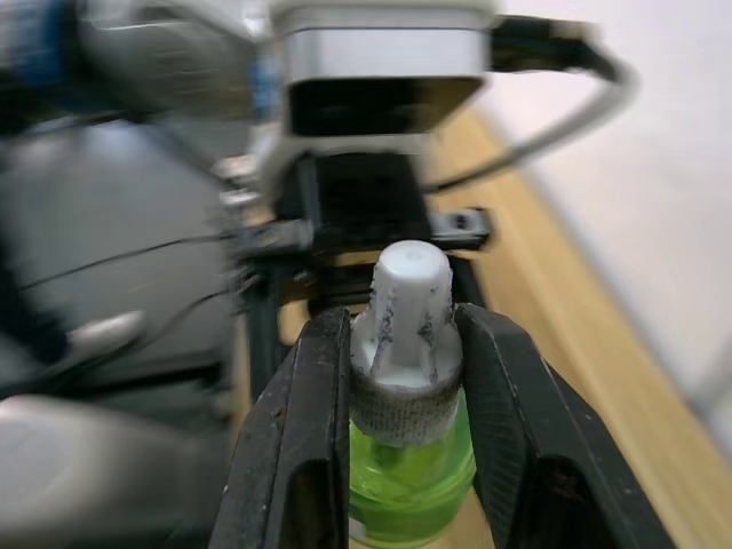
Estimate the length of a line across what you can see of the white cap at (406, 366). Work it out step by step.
Real span ≈ 4.3 cm
Edge pixels: (406, 241), (406, 444)
Span in pixels = 444 − 241 = 203 px
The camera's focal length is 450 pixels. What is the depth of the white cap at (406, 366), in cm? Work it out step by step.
Distance = focal length × real span ÷ span in pixels = 450 × 4.3 ÷ 203 = 9.5 cm
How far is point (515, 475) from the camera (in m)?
0.064
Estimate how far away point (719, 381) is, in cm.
27.3
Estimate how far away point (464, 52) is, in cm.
9.4
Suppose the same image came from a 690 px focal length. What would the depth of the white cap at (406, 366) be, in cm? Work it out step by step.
Distance = focal length × real span ÷ span in pixels = 690 × 4.3 ÷ 203 = 14.6 cm
